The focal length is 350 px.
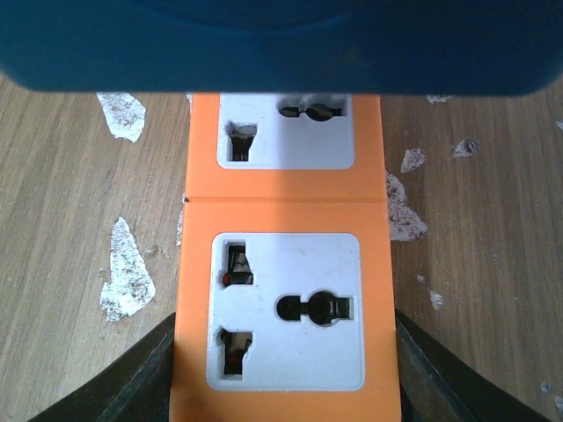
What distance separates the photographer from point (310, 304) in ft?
0.269

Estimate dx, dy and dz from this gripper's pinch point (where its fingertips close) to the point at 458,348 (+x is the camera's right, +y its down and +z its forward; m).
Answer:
(0.052, 0.008, 0.006)

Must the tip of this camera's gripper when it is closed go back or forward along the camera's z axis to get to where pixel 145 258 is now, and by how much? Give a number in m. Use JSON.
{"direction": "forward", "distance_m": 0.020}

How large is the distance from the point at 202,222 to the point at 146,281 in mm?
45

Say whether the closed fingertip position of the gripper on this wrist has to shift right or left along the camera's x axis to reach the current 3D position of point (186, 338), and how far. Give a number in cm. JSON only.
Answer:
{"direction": "left", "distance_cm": 2.2}

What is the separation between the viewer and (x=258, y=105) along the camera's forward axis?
3.51 inches

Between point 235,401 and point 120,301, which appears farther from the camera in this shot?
point 120,301

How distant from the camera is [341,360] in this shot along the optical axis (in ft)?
0.246

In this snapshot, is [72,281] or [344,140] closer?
[344,140]

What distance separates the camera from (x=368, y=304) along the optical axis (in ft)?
0.257

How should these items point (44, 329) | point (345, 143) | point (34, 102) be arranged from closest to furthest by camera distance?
point (345, 143) < point (44, 329) < point (34, 102)

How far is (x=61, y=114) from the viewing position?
0.134m

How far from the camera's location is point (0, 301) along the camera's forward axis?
11.4cm

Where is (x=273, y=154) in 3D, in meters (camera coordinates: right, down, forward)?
(-0.002, -0.015, 0.086)

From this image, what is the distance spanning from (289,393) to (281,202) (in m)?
0.042

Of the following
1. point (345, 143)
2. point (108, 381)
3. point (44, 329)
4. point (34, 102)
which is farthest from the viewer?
point (34, 102)

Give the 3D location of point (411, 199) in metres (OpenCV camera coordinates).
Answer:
(0.043, -0.004, 0.116)

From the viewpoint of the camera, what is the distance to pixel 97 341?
0.108 m

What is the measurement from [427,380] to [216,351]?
44 millimetres

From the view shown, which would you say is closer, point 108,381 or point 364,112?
point 108,381

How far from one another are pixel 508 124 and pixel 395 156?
43 mm

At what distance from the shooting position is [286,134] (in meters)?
0.087

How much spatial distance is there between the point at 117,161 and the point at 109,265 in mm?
39

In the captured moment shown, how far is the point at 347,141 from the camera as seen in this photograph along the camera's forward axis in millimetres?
87

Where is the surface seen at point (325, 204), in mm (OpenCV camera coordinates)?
(10, -2, 83)

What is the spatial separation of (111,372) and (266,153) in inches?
2.28

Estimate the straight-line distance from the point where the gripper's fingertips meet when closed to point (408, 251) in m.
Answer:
0.047
